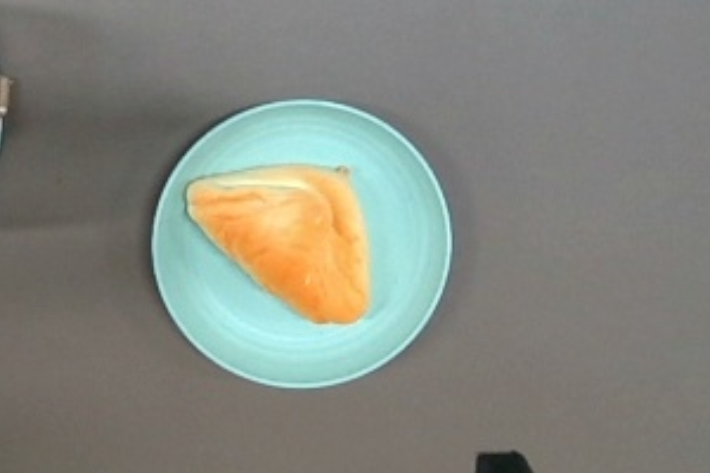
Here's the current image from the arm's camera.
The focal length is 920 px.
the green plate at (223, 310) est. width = 7.8 inches
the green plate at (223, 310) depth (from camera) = 24.9 inches
